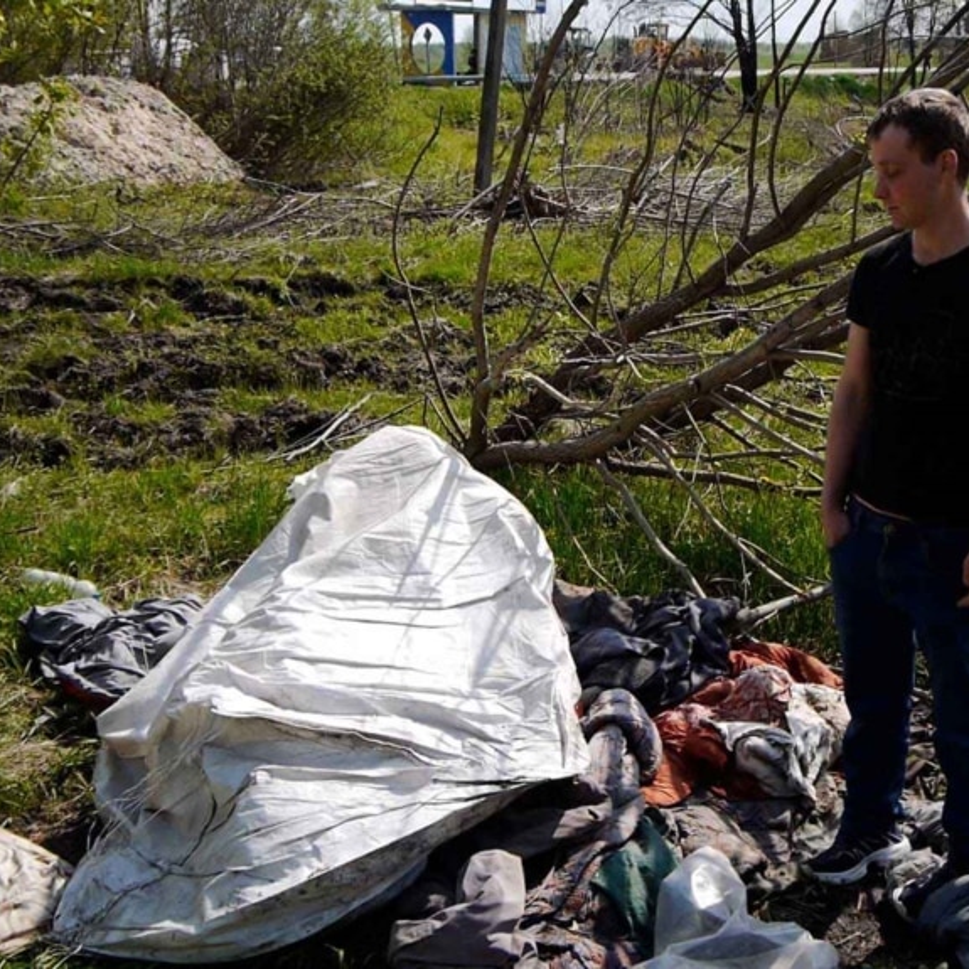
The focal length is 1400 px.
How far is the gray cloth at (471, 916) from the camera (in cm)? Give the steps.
Endpoints: (388, 946), (533, 946)
Physical span ≈ 30.9 cm
Span in the image = 533 − 388 = 145 px
Depth = focal length × physical span / span in the image = 1400 × 30.9 / 145 = 298.3 cm
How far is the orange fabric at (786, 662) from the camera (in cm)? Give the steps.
Endpoints: (728, 657), (838, 673)
Physical span ≈ 34.5 cm
Span in the image = √((838 − 728)² + (673 − 657)²) = 111 px
Depth = focal length × physical span / span in the image = 1400 × 34.5 / 111 = 435.1 cm
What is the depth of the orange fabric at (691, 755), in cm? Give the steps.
Endpoints: (682, 704), (681, 802)
Physical span ≈ 26.8 cm
Span in the image = √((682 − 681)² + (802 − 704)²) = 98 px
Depth = focal length × physical span / span in the image = 1400 × 26.8 / 98 = 382.9 cm
